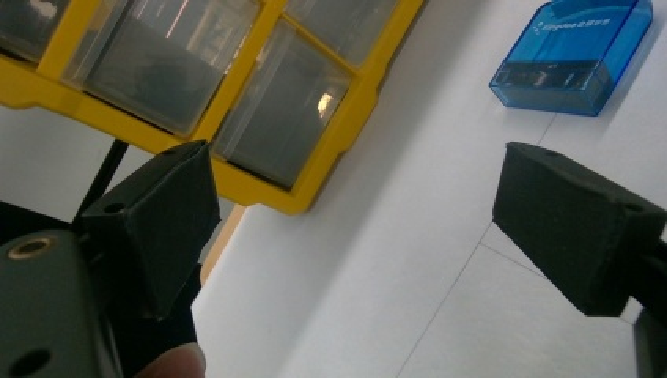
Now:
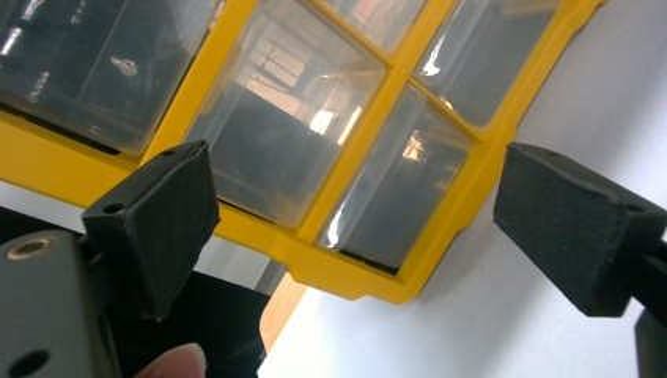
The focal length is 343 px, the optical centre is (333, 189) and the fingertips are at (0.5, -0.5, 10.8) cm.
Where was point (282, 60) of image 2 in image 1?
out of view
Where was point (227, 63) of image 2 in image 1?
out of view
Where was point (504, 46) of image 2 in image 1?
out of view
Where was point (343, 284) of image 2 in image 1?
[235, 190]
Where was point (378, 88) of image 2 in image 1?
[254, 20]
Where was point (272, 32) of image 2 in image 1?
out of view
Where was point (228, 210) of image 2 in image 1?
[122, 113]
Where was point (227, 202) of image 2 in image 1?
[118, 107]
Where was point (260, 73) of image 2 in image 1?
out of view
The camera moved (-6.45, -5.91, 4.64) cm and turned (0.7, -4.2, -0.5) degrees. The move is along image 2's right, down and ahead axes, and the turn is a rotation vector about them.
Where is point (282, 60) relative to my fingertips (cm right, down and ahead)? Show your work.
Match in image 1: out of view, so can't triangulate
Estimated depth ≈ 18.1 cm
Right of the camera = (x − centre x) × depth / focal length = (282 − 333) × 18.1 / 343 = -2.7 cm
Down from the camera = (y − centre y) × depth / focal length = (60 − 189) × 18.1 / 343 = -6.8 cm
From the fingertips = (right, down, depth) − fingertips = (-2.7, -6.8, 18.1) − (0.5, -0.5, 10.8) = (-3.2, -6.3, 7.3) cm
Would the fingertips close on that exact spot? no
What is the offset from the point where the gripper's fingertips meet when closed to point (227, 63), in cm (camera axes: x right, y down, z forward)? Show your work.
Match in image 1: out of view, so can't triangulate
Estimated depth ≈ 16.9 cm
Right of the camera = (x − centre x) × depth / focal length = (227 − 333) × 16.9 / 343 = -5.2 cm
Down from the camera = (y − centre y) × depth / focal length = (63 − 189) × 16.9 / 343 = -6.2 cm
From the fingertips = (right, down, depth) − fingertips = (-5.2, -6.2, 16.9) − (0.5, -0.5, 10.8) = (-5.7, -5.7, 6.1) cm
Would the fingertips close on that exact spot? no
